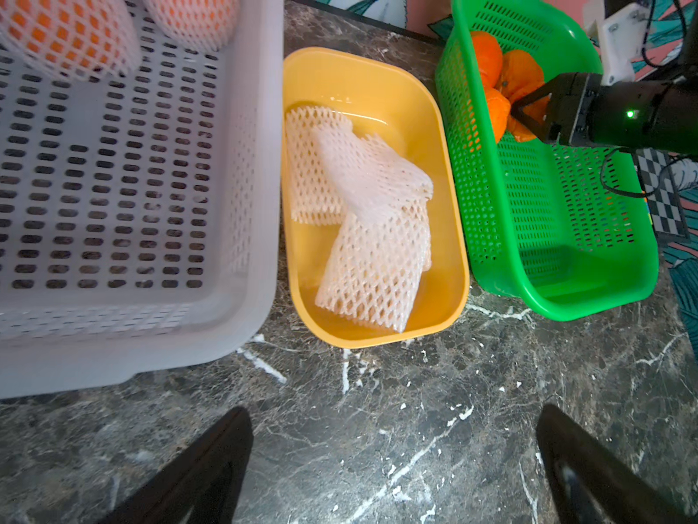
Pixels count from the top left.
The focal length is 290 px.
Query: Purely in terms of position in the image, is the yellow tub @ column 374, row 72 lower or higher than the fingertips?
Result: higher
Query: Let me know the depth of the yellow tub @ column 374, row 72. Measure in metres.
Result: 0.292 metres
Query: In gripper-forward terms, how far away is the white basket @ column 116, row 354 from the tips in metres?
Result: 0.037 metres
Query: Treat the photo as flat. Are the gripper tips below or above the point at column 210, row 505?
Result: above
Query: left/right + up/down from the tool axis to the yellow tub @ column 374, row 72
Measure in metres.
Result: 0.017 metres to the left, 0.107 metres up
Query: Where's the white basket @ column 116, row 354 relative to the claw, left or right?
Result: left
